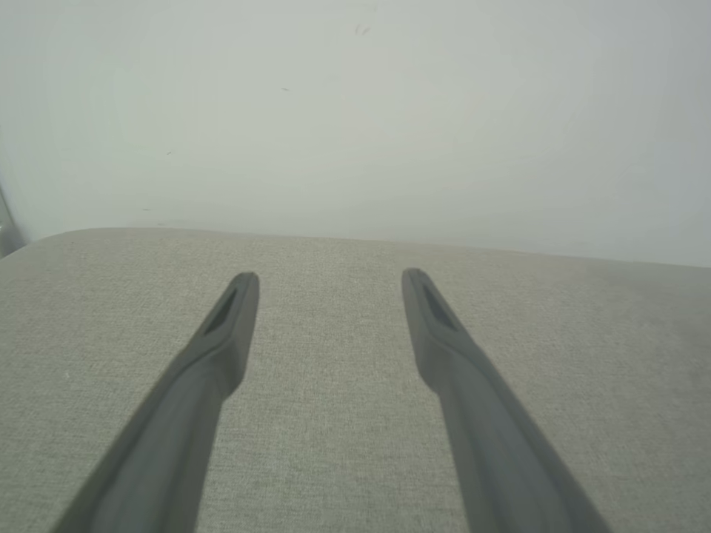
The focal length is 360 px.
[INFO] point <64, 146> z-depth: 60.9 centimeters.
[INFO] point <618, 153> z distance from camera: 61.8 centimeters.
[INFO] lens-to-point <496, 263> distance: 45.5 centimeters.
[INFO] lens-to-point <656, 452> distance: 24.0 centimeters.
